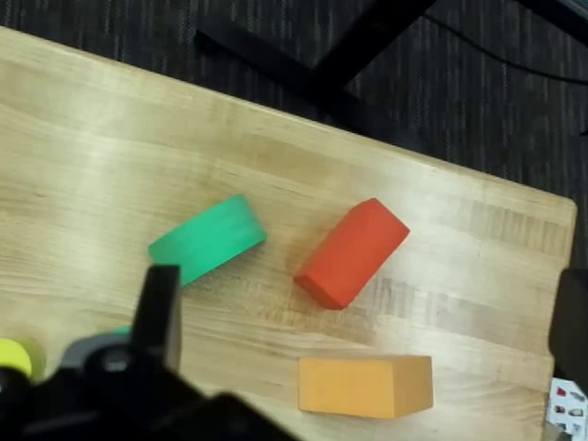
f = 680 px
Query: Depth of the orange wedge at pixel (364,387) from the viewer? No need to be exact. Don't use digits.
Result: forty-seven centimetres
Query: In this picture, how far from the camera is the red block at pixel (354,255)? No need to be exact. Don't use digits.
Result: forty-seven centimetres
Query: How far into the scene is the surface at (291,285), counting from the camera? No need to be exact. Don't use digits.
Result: fifty centimetres
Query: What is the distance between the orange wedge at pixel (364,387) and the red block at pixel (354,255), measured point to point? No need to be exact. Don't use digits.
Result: nine centimetres
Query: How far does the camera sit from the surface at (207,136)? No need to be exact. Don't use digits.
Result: fifty centimetres
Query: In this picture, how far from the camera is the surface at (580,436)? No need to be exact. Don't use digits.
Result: one hundred five centimetres
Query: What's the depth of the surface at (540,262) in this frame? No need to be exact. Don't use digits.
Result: fifty-five centimetres
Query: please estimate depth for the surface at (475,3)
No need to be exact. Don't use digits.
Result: one hundred seventy-one centimetres
